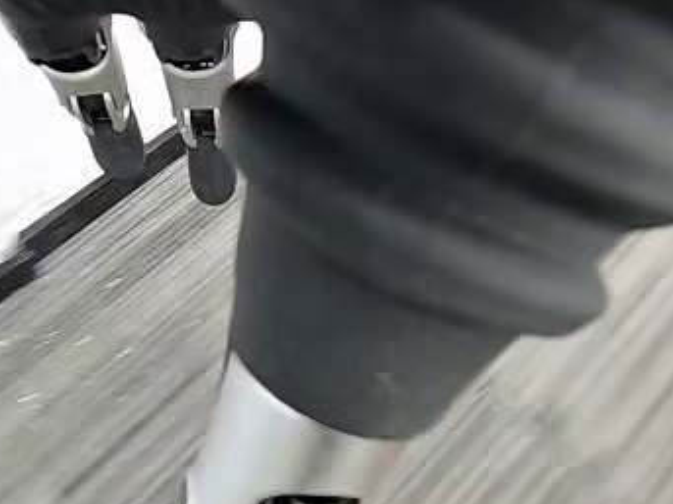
From the camera, how far is the surface at <458, 408>? Tell me briefly.
Somewhere near 677 millimetres.
What's the range from the camera to the surface at <154, 314>? Tell me briefly.
It's about 594 millimetres away.
Please report the distance between the lens and the surface at <660, 302>. Tell me briefly.
846 millimetres.
Ranking the surface at <185, 312> and the surface at <383, 285> by distance from the camera, which comes out farther? Tell me briefly.
The surface at <185, 312>, I'd say.
ok so the surface at <87, 252> and the surface at <575, 289>, which one is further away from the camera in this shot
Tell me briefly.
I'd go with the surface at <87, 252>.
